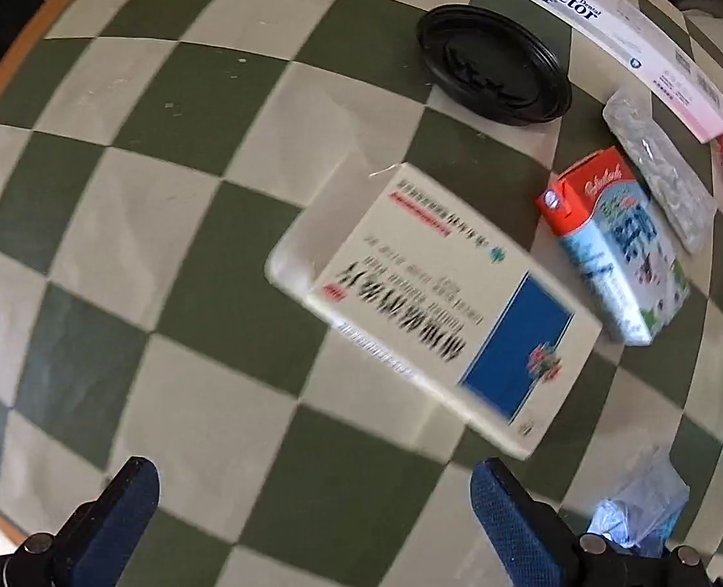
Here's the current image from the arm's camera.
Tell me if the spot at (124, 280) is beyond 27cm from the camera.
no
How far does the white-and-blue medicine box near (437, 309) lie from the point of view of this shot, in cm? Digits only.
16.2
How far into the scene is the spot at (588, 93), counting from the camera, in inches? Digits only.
8.7
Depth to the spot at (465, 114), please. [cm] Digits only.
20.0
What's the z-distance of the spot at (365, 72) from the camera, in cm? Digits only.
19.6
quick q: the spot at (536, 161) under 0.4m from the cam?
yes
